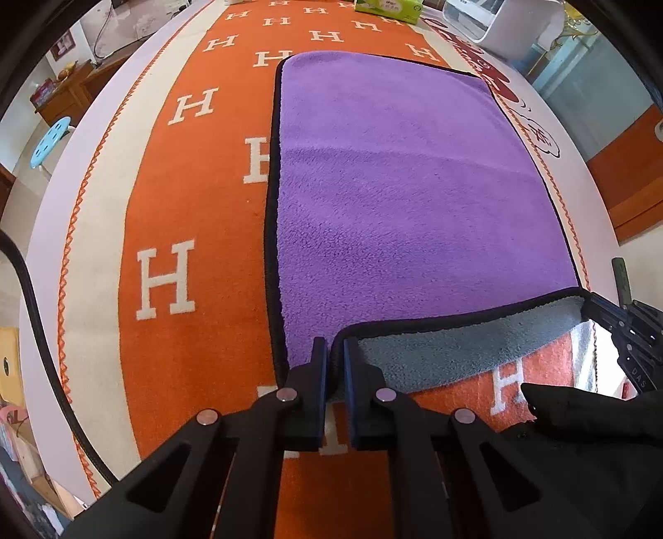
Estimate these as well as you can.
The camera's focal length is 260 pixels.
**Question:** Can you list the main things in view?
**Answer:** Purple and grey towel, orange patterned cloth, table, blue stool, black grippers

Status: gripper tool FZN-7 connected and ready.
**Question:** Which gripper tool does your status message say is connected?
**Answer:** FZN-7

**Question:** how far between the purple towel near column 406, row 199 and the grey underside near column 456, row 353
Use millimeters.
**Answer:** 106 millimeters

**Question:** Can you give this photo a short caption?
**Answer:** Black robot grippers take hold of the near edge of a cloth on a table.

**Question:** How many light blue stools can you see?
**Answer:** One

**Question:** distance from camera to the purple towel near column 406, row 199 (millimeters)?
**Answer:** 165 millimeters

